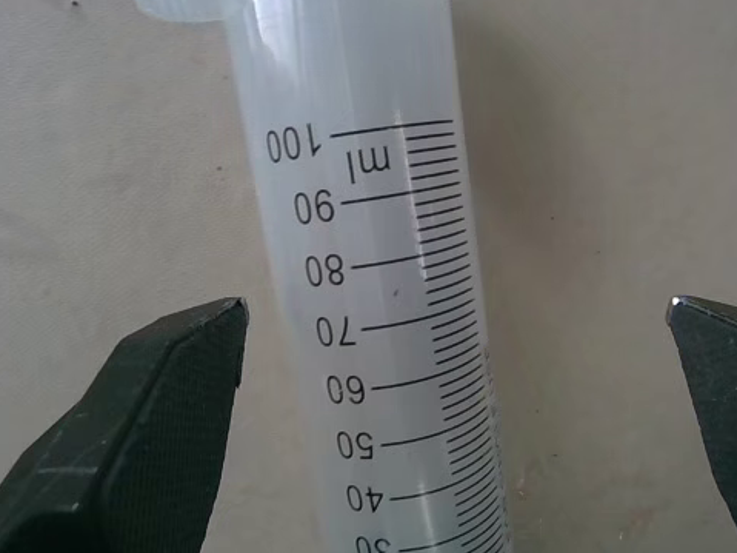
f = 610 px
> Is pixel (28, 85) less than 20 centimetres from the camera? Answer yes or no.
Yes
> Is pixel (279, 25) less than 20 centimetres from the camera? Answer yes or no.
Yes
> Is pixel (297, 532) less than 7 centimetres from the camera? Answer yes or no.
No
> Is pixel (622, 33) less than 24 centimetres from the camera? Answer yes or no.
Yes
